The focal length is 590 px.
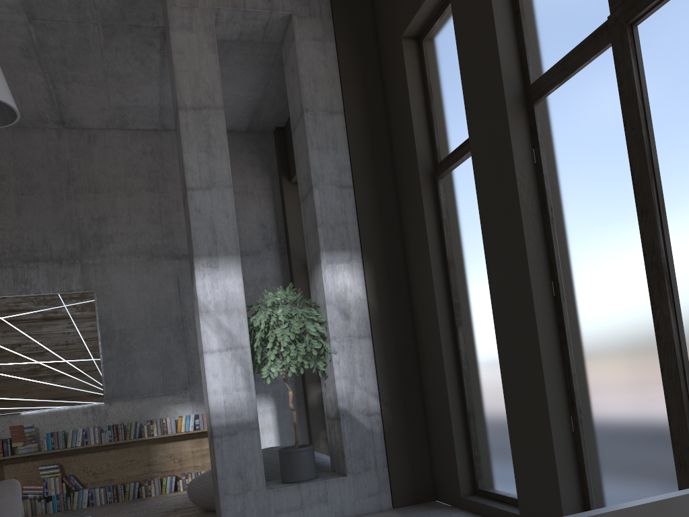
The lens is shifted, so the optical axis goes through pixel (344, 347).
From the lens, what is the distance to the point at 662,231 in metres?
3.09

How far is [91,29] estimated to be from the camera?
6.09 metres

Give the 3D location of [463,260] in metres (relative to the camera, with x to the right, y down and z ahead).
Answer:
(1.03, -0.75, 5.10)

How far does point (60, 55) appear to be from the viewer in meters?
6.46

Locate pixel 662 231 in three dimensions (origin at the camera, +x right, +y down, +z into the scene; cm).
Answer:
(167, -61, 309)

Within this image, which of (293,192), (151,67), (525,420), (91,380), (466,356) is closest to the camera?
(525,420)

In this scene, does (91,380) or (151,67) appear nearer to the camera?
(151,67)

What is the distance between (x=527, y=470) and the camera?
4152 millimetres

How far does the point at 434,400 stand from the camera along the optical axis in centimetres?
544

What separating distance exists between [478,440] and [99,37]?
5.65 m

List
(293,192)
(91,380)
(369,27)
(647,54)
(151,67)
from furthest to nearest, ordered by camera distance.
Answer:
1. (293,192)
2. (91,380)
3. (151,67)
4. (369,27)
5. (647,54)

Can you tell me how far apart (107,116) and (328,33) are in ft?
12.4

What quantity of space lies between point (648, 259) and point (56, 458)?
7.29m

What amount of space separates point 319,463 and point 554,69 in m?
4.29

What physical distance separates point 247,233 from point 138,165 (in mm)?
1770

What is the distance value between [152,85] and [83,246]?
2318 mm

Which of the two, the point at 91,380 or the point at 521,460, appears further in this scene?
the point at 91,380

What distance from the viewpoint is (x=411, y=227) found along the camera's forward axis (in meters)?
5.54

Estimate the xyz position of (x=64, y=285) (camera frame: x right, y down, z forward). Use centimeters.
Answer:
(-376, -84, 793)

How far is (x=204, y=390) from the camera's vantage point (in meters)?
5.31

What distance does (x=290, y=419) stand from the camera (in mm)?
8696

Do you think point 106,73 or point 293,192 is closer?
point 106,73

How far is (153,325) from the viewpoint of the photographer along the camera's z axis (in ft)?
27.0
